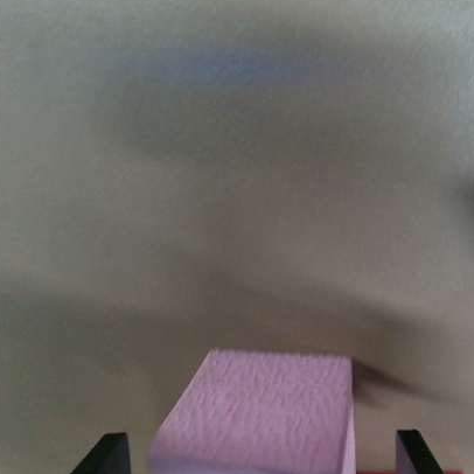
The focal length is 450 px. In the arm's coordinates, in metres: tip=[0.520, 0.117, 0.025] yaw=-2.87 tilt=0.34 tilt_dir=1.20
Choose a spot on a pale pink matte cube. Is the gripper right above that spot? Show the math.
Pale pink matte cube: at (256, 471)
Where the gripper would land: (263, 438)
Offset right in the picture ~ 0.007 m
Offset up in the picture ~ 0.020 m (measured in the arm's xy plane; from this camera angle, the point appears below the landing spot)
Picture right, in the arm's axes = (cos(yaw), sin(yaw)) = (cos(-2.87), sin(-2.87)) = (-0.963, -0.268)
Picture up, in the arm's axes = (-sin(yaw), cos(yaw)) = (0.268, -0.963)
Move = offset right * picture right + offset up * picture up = 0.007 * (-0.963, -0.268) + 0.020 * (0.268, -0.963) = (-0.001, -0.021) m
New position = tip + move = (0.520, 0.117) + (-0.001, -0.021) = (0.519, 0.096) m
Distance to move = sqrt((-0.001)**2 + (-0.021)**2) = 0.021 m
Lined up (within 0.02 m)? 0.021 >= 0.02, so no
